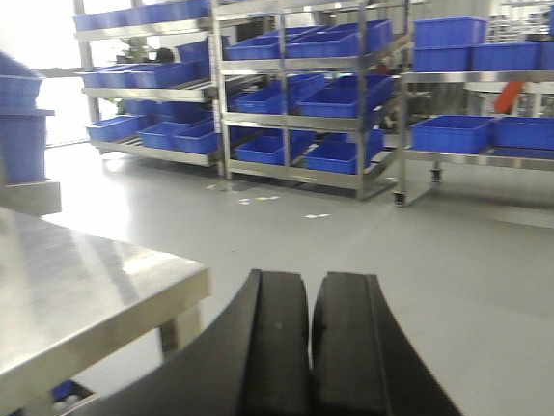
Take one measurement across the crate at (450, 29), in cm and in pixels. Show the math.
True span ≈ 13.8 cm
Edge pixels: (450, 18), (451, 45)
Span in pixels = √((451 - 450)² + (45 - 18)²) = 27 px
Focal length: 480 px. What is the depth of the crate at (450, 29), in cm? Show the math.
Depth = focal length × true span / span in pixels = 480 × 13.8 / 27 = 245.3 cm
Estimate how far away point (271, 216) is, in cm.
285.5
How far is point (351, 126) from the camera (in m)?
2.981
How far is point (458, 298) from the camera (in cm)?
188.6
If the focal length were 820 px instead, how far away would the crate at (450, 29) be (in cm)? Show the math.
Depth = focal length × true span / span in pixels = 820 × 13.8 / 27 = 419.1 cm
